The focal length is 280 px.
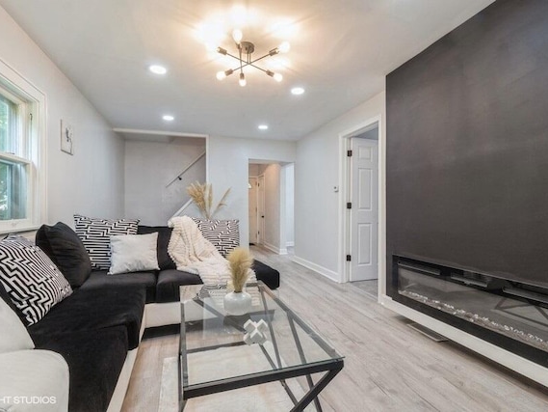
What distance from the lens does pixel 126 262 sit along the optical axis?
2535 mm

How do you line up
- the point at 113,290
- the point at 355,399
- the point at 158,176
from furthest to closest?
the point at 158,176 > the point at 113,290 > the point at 355,399

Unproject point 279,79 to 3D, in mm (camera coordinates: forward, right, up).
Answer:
(2427, 55, 1094)

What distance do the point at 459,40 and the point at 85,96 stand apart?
390 cm

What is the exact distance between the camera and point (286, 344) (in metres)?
1.39

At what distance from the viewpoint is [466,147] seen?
201 centimetres

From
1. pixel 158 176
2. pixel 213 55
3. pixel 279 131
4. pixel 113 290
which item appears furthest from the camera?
pixel 158 176

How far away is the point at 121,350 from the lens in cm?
135

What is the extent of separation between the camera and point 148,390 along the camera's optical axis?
166cm

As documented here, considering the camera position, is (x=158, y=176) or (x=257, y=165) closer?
(x=158, y=176)

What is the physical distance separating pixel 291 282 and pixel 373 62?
289cm

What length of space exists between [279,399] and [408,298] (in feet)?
5.10

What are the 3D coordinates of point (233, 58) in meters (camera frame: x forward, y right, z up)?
(2.51, -0.36, 1.32)

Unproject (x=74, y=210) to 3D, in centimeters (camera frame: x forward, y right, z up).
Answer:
(314, -218, -5)

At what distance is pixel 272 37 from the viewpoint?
2.19 meters

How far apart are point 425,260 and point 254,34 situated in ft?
7.52

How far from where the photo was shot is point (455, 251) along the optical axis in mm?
2086

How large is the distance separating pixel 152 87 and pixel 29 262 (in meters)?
2.25

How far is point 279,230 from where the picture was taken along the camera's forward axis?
655 centimetres

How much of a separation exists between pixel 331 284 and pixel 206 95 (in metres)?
2.96

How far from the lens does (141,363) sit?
1.94 m

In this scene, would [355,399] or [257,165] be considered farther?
[257,165]

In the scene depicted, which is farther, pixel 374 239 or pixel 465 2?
pixel 374 239
